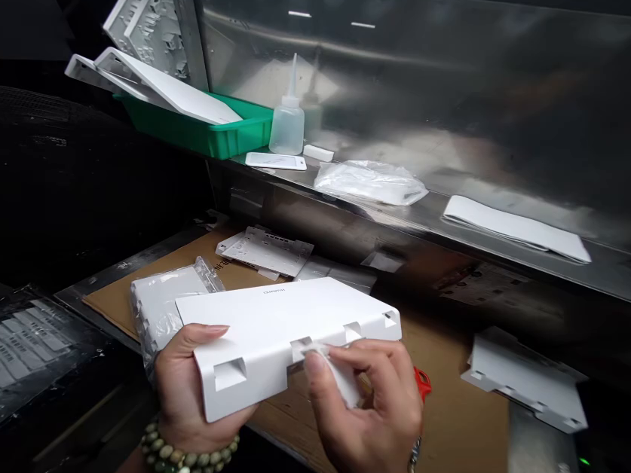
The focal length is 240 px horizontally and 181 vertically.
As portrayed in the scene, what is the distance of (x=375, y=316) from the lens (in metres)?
0.264

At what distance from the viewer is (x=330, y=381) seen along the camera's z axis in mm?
159

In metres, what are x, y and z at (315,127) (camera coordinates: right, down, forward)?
(-0.002, -0.292, 0.508)

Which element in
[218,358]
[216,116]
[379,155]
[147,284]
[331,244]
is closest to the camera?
[218,358]

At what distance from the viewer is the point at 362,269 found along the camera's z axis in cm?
68.7

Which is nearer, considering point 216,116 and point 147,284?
point 216,116

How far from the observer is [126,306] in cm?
53.0

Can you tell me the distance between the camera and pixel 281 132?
46.2cm

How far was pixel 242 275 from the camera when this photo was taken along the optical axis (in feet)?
2.148

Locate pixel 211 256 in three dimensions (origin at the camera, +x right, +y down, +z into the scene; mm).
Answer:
(-312, 82, 688)

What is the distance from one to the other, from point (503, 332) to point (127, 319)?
93.5cm

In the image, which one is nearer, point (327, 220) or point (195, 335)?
point (195, 335)

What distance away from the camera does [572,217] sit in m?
0.387

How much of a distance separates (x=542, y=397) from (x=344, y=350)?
67.2 centimetres

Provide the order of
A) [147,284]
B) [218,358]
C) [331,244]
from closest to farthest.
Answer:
[218,358]
[147,284]
[331,244]

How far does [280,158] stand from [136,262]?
1.887 feet

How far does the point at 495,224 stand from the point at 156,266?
78.6 cm

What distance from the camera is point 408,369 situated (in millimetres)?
166

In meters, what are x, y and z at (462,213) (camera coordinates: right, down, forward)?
(0.238, -0.049, 0.397)

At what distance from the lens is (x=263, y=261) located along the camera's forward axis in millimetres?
656

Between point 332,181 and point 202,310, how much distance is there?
30.6 cm

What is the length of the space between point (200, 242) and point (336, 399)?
2.328 ft

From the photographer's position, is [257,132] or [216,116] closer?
[216,116]
